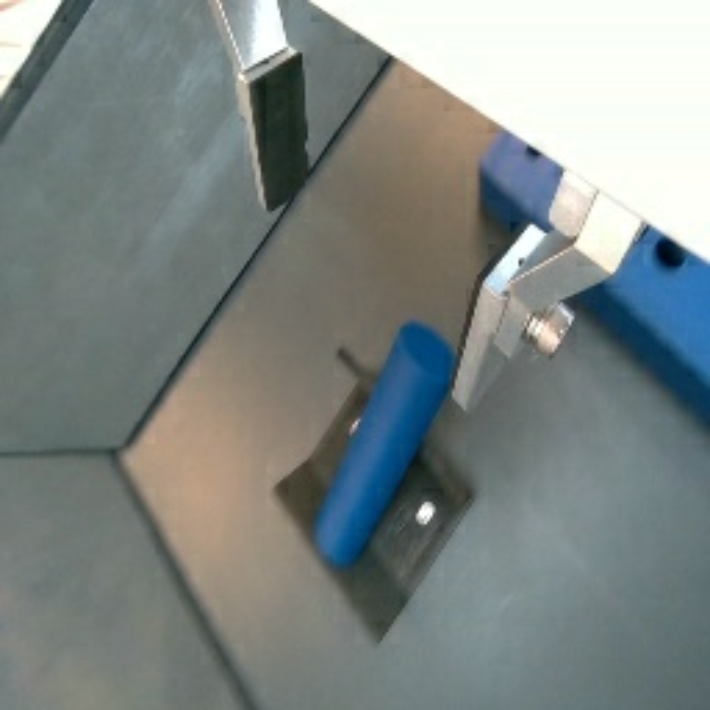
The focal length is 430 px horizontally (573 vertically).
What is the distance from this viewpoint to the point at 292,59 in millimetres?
140

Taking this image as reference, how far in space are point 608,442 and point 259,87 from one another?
0.309 metres

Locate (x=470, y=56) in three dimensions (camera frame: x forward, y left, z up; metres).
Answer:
(0.075, -0.021, 0.039)

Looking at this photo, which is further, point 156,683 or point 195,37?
point 195,37

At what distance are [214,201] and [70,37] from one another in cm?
14.7

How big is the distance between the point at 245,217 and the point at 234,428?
6.07 inches

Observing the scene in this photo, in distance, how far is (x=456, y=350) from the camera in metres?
0.364

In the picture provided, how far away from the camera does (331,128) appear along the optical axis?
427mm

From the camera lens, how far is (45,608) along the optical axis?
0.358 metres

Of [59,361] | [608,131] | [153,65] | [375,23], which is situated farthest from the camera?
[59,361]

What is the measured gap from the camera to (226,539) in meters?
0.397

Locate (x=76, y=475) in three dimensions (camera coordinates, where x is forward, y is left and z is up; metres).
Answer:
(0.425, 0.268, -0.090)

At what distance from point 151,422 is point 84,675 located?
172 mm

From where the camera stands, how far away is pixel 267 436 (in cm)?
40.1

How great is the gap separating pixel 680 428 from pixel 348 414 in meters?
0.248

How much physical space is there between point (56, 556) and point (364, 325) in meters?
0.314

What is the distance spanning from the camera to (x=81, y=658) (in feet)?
1.134

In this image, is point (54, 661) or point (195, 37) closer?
point (54, 661)

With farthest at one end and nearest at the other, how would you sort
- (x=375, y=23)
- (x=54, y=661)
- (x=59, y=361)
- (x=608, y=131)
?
1. (x=59, y=361)
2. (x=54, y=661)
3. (x=375, y=23)
4. (x=608, y=131)

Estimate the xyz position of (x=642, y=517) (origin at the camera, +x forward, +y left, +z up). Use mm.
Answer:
(306, -211, -87)

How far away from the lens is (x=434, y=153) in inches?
15.79

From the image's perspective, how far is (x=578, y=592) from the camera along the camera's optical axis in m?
0.310

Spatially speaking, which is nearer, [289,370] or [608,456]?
[608,456]
